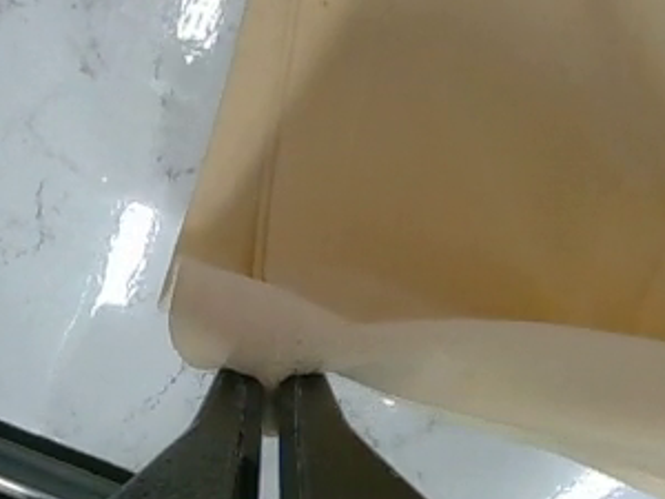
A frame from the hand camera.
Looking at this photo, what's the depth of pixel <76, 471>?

36.1 cm

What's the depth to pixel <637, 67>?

21.7 cm

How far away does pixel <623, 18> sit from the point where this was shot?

21.0 cm

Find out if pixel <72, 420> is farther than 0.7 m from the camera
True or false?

False

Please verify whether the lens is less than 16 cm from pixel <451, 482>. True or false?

False

